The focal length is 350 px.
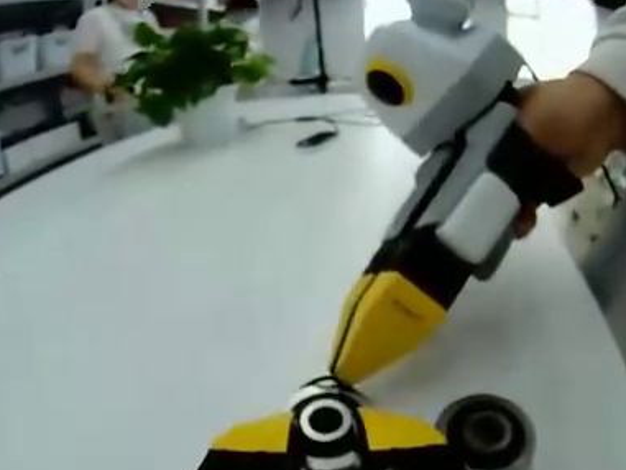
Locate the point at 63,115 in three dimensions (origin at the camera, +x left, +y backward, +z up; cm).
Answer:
(198.6, -214.5, 97.6)

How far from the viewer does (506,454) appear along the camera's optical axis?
9.2 cm

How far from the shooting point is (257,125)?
902mm

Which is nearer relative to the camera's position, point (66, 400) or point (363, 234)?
point (66, 400)

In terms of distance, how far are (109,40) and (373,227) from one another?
150.6 cm

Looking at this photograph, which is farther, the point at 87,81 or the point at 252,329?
the point at 87,81

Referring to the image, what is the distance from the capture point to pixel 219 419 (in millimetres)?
139

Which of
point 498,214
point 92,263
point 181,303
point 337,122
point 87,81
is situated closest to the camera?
point 498,214

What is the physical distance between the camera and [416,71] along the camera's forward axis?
0.143 meters

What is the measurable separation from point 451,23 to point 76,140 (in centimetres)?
274.0

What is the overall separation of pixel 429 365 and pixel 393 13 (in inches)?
209.28

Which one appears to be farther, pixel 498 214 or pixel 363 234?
pixel 363 234

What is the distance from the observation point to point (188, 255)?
0.283m

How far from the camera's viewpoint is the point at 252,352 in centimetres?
17.9

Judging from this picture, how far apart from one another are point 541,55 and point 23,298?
5.647m

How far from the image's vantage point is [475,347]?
0.544ft

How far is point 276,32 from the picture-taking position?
4.498 meters

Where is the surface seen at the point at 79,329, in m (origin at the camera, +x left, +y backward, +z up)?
(0.166, -0.200, -0.064)

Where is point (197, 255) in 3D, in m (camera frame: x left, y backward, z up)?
(0.096, -0.281, -0.016)

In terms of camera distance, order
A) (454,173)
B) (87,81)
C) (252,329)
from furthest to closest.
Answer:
(87,81), (252,329), (454,173)

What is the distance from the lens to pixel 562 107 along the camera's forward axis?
13.7 centimetres

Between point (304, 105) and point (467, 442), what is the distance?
4.246ft

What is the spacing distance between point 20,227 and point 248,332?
50.1cm
